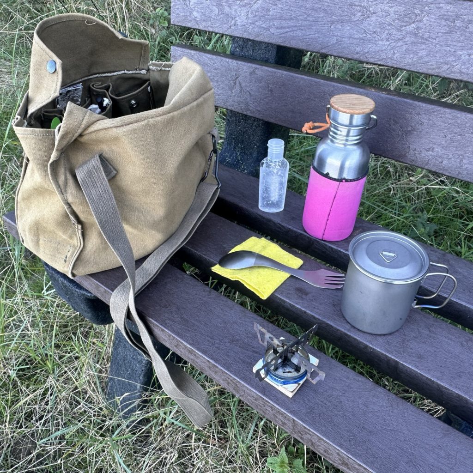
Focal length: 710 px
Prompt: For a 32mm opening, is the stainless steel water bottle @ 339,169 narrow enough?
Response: No

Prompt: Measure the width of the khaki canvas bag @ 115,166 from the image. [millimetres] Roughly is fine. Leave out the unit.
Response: 259

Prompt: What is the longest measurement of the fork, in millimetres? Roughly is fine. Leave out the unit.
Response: 164

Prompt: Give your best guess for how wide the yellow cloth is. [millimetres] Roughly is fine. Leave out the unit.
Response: 84

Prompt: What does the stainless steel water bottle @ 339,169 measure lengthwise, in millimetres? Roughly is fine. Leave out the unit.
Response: 191

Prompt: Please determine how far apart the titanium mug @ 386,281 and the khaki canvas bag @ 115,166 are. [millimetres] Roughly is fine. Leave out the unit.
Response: 355

